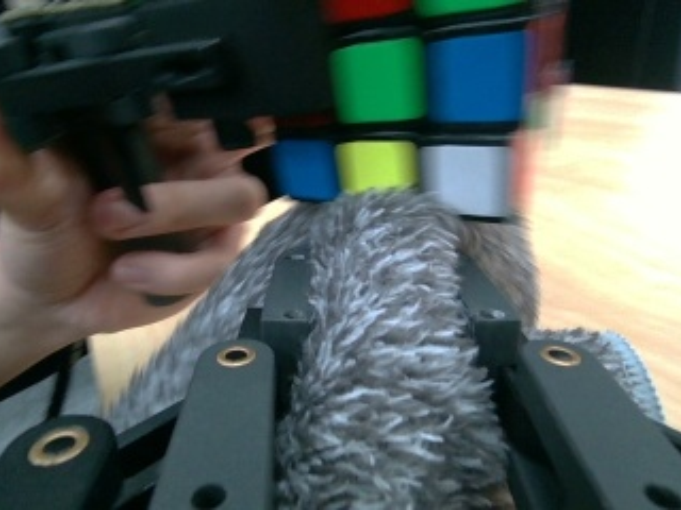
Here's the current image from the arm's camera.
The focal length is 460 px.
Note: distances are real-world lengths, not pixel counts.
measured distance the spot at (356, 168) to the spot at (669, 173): 37 cm
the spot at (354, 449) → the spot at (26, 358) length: 22 cm
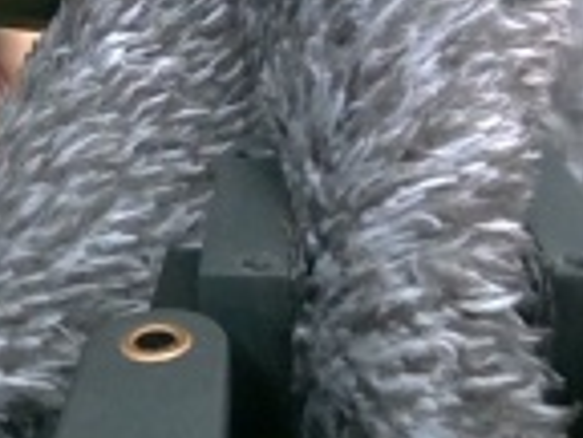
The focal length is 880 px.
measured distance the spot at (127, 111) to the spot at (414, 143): 3 cm
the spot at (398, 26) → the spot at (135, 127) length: 3 cm
